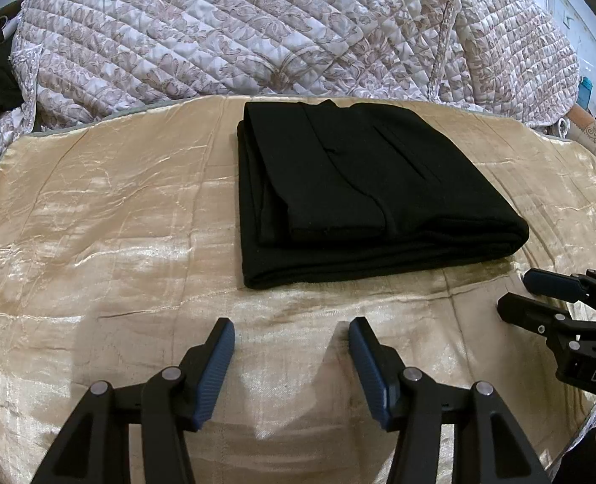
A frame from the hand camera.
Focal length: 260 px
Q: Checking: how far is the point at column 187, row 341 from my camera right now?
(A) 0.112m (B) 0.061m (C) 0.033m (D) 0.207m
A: A
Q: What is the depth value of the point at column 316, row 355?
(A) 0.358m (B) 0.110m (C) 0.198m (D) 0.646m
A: B
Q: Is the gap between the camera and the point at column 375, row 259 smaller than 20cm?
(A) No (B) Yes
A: B
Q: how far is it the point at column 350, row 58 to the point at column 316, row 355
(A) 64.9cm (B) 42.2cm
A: B
